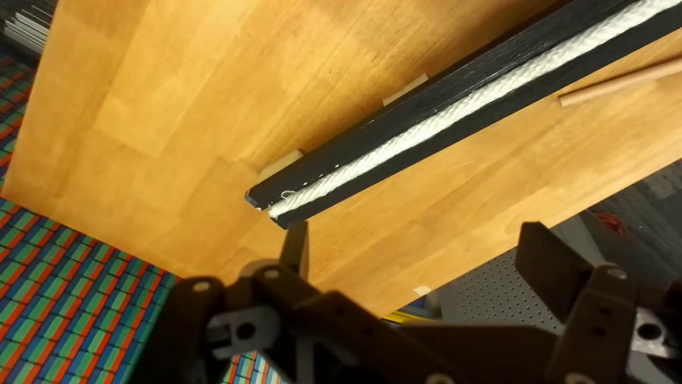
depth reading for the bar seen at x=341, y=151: 394 mm.
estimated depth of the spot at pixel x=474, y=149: 453 mm.
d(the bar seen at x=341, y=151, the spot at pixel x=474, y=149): 165 mm.
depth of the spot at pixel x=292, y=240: 137 mm.
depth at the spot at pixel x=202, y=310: 97 mm.
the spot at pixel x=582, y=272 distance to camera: 124 mm.
